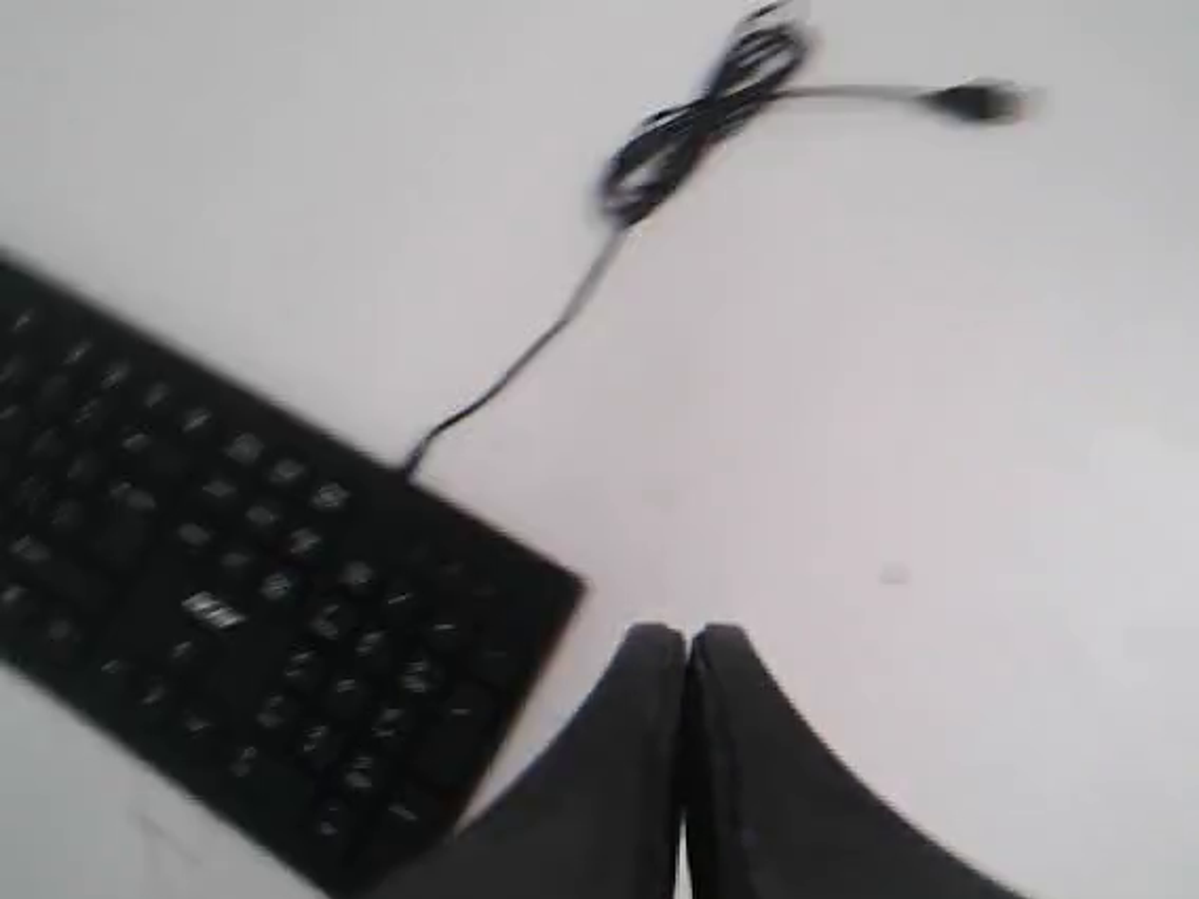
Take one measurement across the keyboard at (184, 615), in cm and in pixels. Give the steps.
True size ≈ 12.6 cm
Opposite edges: (114, 737), (297, 421)
Size in the image = sqrt((297 - 114)^2 + (737 - 421)^2) = 365 px
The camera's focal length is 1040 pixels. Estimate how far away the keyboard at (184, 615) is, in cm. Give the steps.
Distance from the camera = focal length * true size / size in the image = 1040 * 12.6 / 365 = 35.9 cm
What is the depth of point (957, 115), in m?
0.413
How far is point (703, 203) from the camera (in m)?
0.414
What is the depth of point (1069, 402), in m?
0.374
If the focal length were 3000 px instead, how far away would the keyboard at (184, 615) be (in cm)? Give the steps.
Distance from the camera = focal length * true size / size in the image = 3000 * 12.6 / 365 = 103.6 cm
